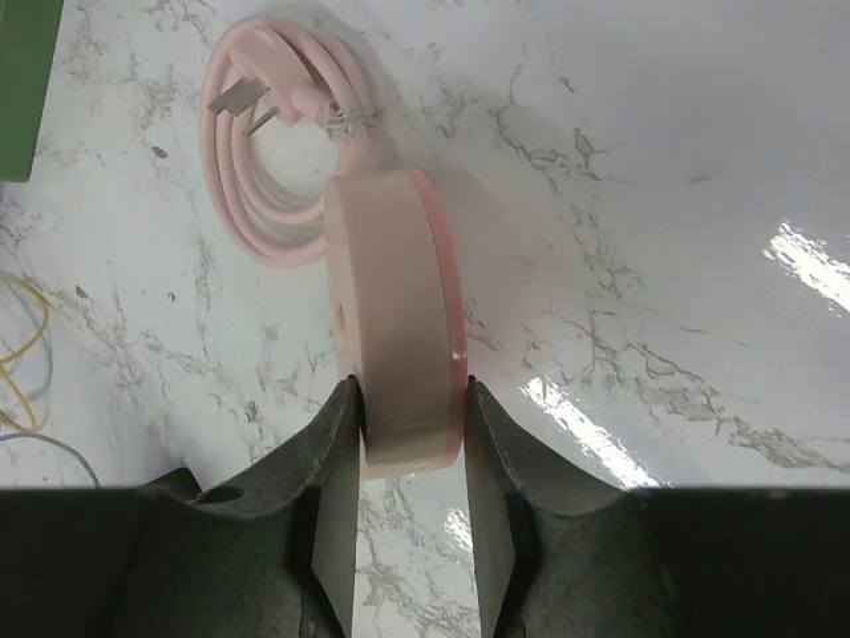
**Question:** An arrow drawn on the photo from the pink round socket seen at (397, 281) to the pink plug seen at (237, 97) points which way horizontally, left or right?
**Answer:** Left.

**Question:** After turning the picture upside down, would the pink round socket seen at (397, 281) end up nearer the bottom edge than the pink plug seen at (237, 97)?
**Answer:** No.

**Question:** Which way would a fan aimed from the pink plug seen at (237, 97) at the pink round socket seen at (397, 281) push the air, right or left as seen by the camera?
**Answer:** Right.

